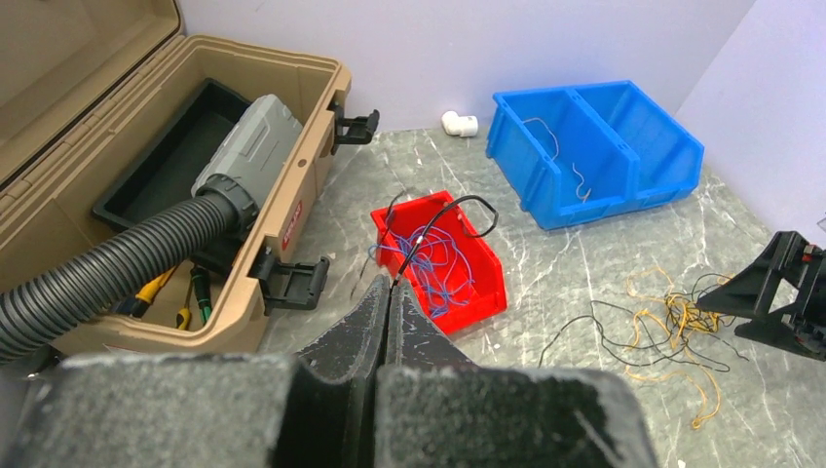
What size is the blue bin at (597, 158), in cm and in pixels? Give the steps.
True size ~ 34.0 cm
Edges: (497, 163), (701, 144)
Apparent size = sqrt((701 - 497)**2 + (163 - 144)**2) = 205 px
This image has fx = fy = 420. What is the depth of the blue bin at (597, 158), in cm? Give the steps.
Distance from the camera = focal length * true size / apparent size = 420 * 34.0 / 205 = 69.7 cm
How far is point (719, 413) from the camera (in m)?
0.527
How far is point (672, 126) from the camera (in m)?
0.733
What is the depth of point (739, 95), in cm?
81.4
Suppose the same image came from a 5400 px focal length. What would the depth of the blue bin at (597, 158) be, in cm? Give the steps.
Distance from the camera = focal length * true size / apparent size = 5400 * 34.0 / 205 = 895.6 cm
